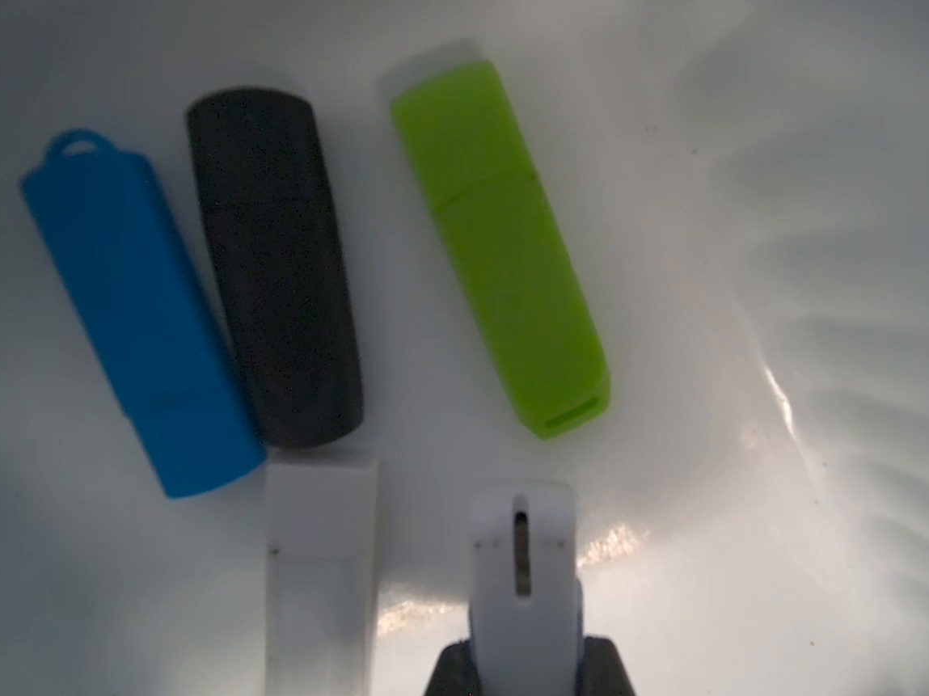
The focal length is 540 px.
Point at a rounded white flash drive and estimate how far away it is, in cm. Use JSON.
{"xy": [524, 573], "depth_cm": 8.4}
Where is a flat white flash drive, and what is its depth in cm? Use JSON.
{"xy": [324, 600], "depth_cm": 10.4}
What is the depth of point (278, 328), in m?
0.088
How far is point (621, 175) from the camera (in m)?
0.095
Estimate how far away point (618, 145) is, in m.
0.094
